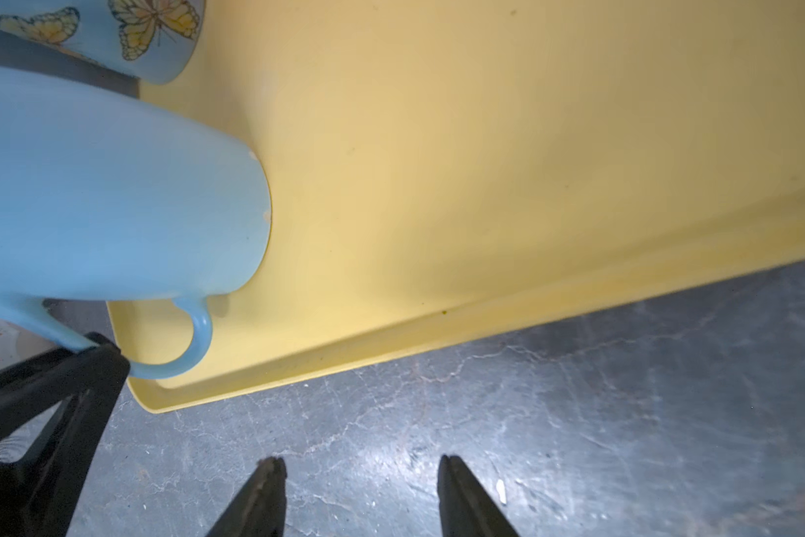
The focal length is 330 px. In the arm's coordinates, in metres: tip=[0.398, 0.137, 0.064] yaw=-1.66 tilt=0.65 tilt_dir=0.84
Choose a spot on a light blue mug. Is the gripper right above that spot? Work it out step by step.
Light blue mug: pixel (69, 193)
Where the gripper would land: (423, 401)
Gap right in the image: about -0.087 m
Gap up in the image: about 0.078 m
Image right, in the arm's axes = (cos(yaw), sin(yaw)) = (cos(-1.66), sin(-1.66)) = (-0.089, -0.996)
Image up, in the arm's axes = (-sin(yaw), cos(yaw)) = (0.996, -0.089)
Move = gap right * image right + gap up * image up = -0.087 * (-0.089, -0.996) + 0.078 * (0.996, -0.089) = (0.085, 0.080) m
New position = tip + move = (0.398, 0.137) + (0.085, 0.080) = (0.483, 0.217) m
Length of the move = sqrt(0.085^2 + 0.080^2) = 0.117 m
Lined up (within 0.02 m)? 0.117 >= 0.02, so no
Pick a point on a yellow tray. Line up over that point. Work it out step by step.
Yellow tray: pixel (531, 158)
Where the gripper would land: (423, 401)
Gap right in the image: about 0.038 m
Gap up in the image: about 0.088 m
Image right, in the arm's axes = (cos(yaw), sin(yaw)) = (cos(-1.66), sin(-1.66)) = (-0.089, -0.996)
Image up, in the arm's axes = (-sin(yaw), cos(yaw)) = (0.996, -0.089)
Move = gap right * image right + gap up * image up = 0.038 * (-0.089, -0.996) + 0.088 * (0.996, -0.089) = (0.084, -0.046) m
New position = tip + move = (0.398, 0.137) + (0.084, -0.046) = (0.482, 0.091) m
Length of the move = sqrt(0.084^2 + (-0.046)^2) = 0.096 m
Already lined up (within 0.02 m)? 0.096 >= 0.02, so no
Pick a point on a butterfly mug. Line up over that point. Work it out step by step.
Butterfly mug: pixel (131, 31)
Where the gripper would land: (423, 401)
Gap right in the image: about -0.136 m
Gap up in the image: about 0.161 m
Image right, in the arm's axes = (cos(yaw), sin(yaw)) = (cos(-1.66), sin(-1.66)) = (-0.089, -0.996)
Image up, in the arm's axes = (-sin(yaw), cos(yaw)) = (0.996, -0.089)
Move = gap right * image right + gap up * image up = -0.136 * (-0.089, -0.996) + 0.161 * (0.996, -0.089) = (0.172, 0.121) m
New position = tip + move = (0.398, 0.137) + (0.172, 0.121) = (0.570, 0.258) m
Length of the move = sqrt(0.172^2 + 0.121^2) = 0.210 m
Already lined up (within 0.02 m)? 0.210 >= 0.02, so no
